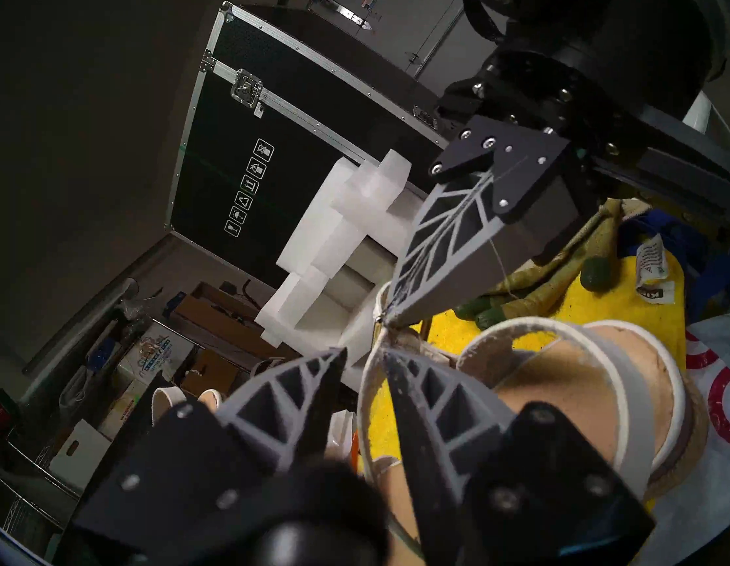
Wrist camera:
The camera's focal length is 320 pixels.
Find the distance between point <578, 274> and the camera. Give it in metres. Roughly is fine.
Approx. 0.23 m
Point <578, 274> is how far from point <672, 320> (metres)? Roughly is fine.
Approx. 0.09 m
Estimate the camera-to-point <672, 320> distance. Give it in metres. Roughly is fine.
Approx. 0.14 m
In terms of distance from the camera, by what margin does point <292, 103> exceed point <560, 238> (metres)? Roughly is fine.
Approx. 0.89 m
